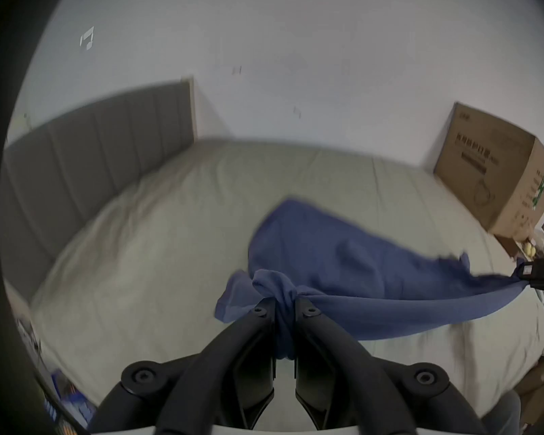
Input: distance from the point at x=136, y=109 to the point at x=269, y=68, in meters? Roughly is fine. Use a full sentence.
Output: Measured in 3D, the distance from the point at x=136, y=109 to the point at x=269, y=68 is 0.64 meters.
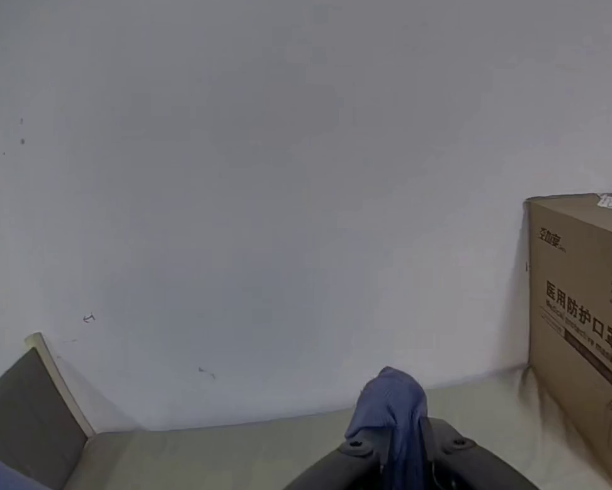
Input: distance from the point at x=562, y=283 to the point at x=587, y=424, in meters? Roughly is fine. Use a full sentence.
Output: Measured in 3D, the distance from the point at x=562, y=283 to the point at x=587, y=424 is 0.34 meters.
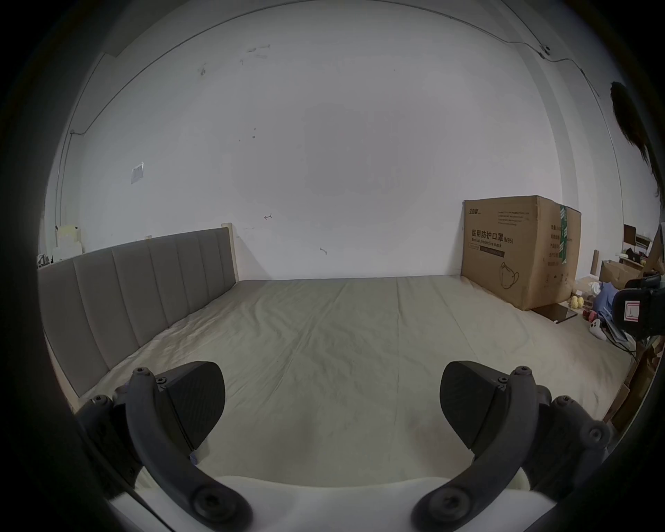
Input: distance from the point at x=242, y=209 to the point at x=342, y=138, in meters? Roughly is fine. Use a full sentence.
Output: Measured in 3D, the distance from the point at x=242, y=209 to the point at x=342, y=138 is 0.76 meters.
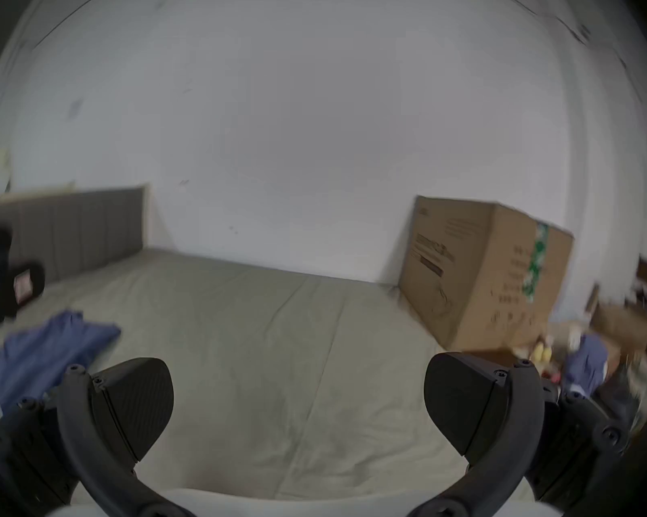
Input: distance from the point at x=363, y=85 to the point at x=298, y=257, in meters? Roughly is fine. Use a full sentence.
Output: Measured in 3D, the distance from the point at x=363, y=85 to the point at x=298, y=257 is 0.97 meters.
